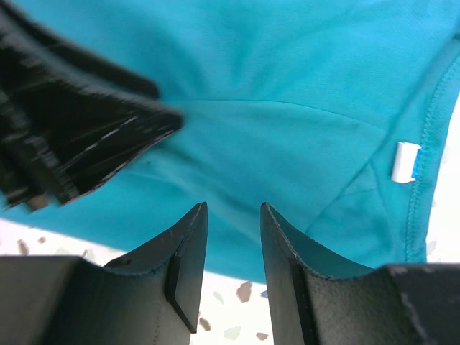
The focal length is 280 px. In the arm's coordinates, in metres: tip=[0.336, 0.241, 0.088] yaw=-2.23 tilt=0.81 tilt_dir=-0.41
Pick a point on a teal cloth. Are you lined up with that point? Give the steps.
Teal cloth: pixel (299, 93)
Spot straight below the gripper: (256, 192)
Offset right in the picture ≈ 0.030 m
Offset up in the picture ≈ 0.070 m
Picture right, in the arm's axes = (cos(yaw), sin(yaw)) = (cos(-2.23), sin(-2.23)) = (-0.612, -0.790)
Picture up, in the arm's axes = (-sin(yaw), cos(yaw)) = (0.790, -0.612)
Move = offset right × picture right + offset up × picture up = 0.030 × (-0.612, -0.790) + 0.070 × (0.790, -0.612) = (0.037, -0.067) m
Goal = tip + move = (0.336, 0.241) + (0.037, -0.067) = (0.373, 0.174) m
Distance to move = √(0.037² + (-0.067)²) = 0.077 m
Lined up (within 0.02 m)? 0.077 ≥ 0.02, so no
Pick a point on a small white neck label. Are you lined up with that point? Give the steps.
Small white neck label: pixel (405, 168)
Spot straight below the gripper: (256, 192)
Offset right in the picture ≈ 0.099 m
Offset up in the picture ≈ 0.020 m
Picture right, in the arm's axes = (cos(yaw), sin(yaw)) = (cos(-2.23), sin(-2.23)) = (-0.612, -0.790)
Picture up, in the arm's axes = (-sin(yaw), cos(yaw)) = (0.790, -0.612)
Move = offset right × picture right + offset up × picture up = 0.099 × (-0.612, -0.790) + 0.020 × (0.790, -0.612) = (-0.045, -0.090) m
Goal = tip + move = (0.336, 0.241) + (-0.045, -0.090) = (0.291, 0.151) m
Distance to move = √((-0.045)² + (-0.090)²) = 0.101 m
Lined up (within 0.02 m)? 0.101 ≥ 0.02, so no
